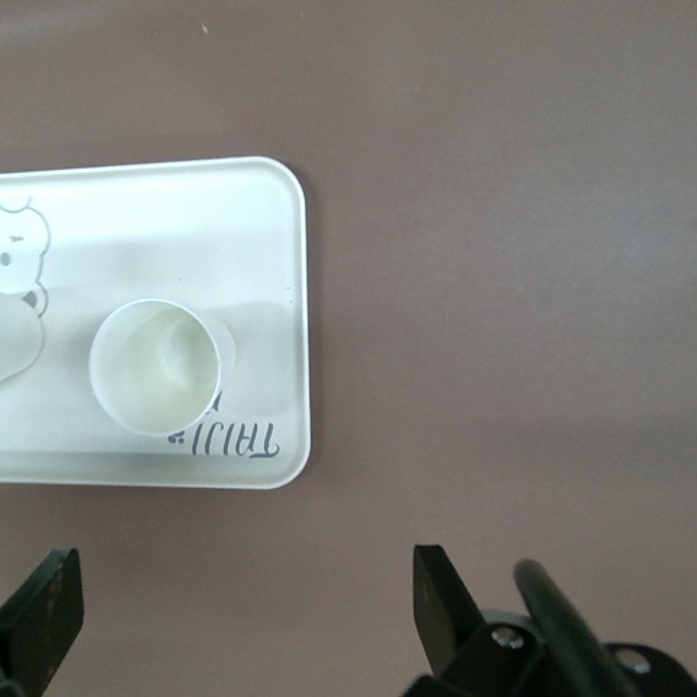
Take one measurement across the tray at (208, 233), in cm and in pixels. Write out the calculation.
Actual size ≈ 22.6 cm
Opposite edges: (92, 169), (101, 484)
Apparent size = √((101 - 92)² + (484 - 169)²) = 315 px
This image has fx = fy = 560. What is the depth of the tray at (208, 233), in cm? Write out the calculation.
Depth = focal length × actual size / apparent size = 560 × 22.6 / 315 = 40.2 cm
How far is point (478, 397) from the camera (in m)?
0.371
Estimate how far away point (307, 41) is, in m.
0.366
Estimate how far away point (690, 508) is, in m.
0.357
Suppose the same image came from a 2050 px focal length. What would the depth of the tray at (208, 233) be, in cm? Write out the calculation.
Depth = focal length × actual size / apparent size = 2050 × 22.6 / 315 = 147.1 cm
